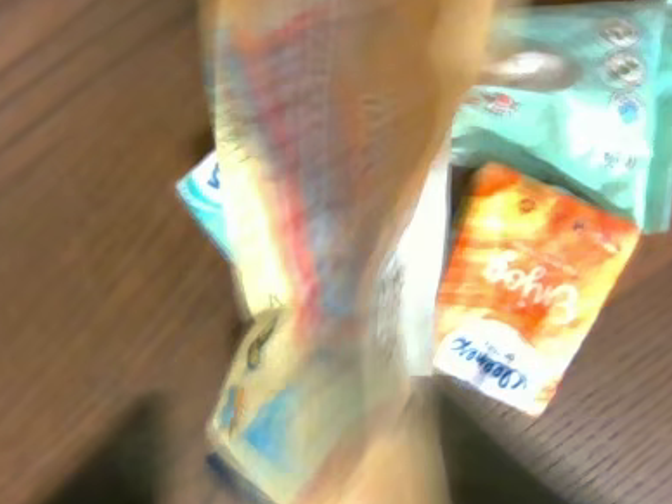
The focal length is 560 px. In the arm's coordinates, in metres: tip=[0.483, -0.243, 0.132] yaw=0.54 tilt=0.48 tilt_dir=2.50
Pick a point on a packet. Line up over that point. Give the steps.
Packet: pixel (541, 250)
Going straight down, the gripper lands at: (346, 317)
Offset right in the image ≈ 0.068 m
Offset up in the image ≈ 0.029 m
Image right, in the arm's axes = (cos(yaw), sin(yaw)) = (cos(0.54), sin(0.54)) = (0.858, 0.514)
Image up, in the arm's axes = (-sin(yaw), cos(yaw)) = (-0.514, 0.858)
Move = offset right · image right + offset up · image up = 0.068 · (0.858, 0.514) + 0.029 · (-0.514, 0.858) = (0.043, 0.060) m
Target = tip + move = (0.483, -0.243) + (0.043, 0.060) = (0.526, -0.183) m
Length of the move = √(0.043² + 0.060²) = 0.074 m
Lined up already (within 0.02 m)? 0.074 ≥ 0.02, so no
